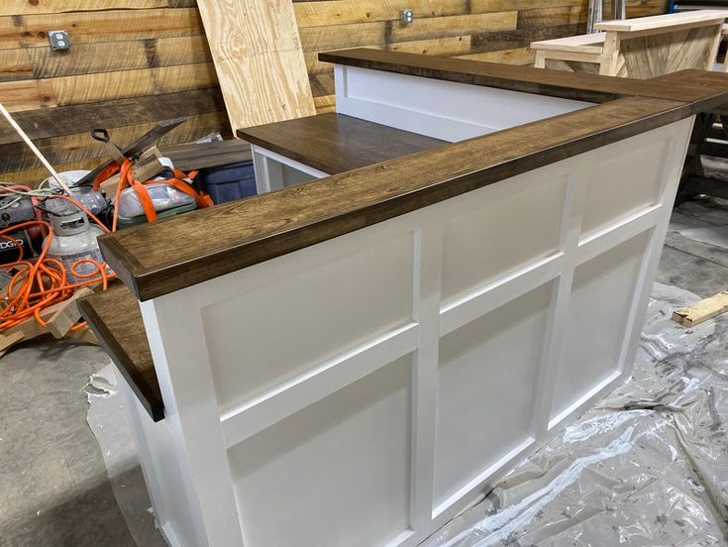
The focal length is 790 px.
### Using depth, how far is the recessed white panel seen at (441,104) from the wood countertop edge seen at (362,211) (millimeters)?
about 1338mm

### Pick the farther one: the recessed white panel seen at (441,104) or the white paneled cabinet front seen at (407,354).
the recessed white panel

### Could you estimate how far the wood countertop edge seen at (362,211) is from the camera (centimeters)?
about 180.3cm

